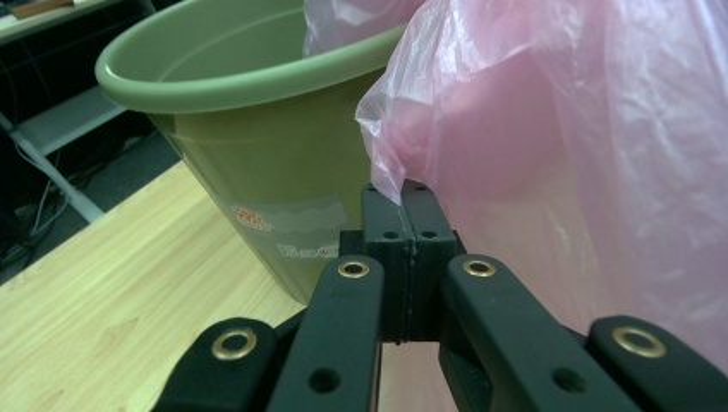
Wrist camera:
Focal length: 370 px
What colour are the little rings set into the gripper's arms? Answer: Gold or brass
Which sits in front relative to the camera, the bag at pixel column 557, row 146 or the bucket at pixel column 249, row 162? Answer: bag
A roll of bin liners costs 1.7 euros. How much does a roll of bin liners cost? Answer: 1.7 euros
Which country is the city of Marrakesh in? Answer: Marrakesh is in Morocco.
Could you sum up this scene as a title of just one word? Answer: Grasping
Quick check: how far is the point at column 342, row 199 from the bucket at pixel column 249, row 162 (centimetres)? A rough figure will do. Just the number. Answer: 5
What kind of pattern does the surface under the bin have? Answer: Wood grain
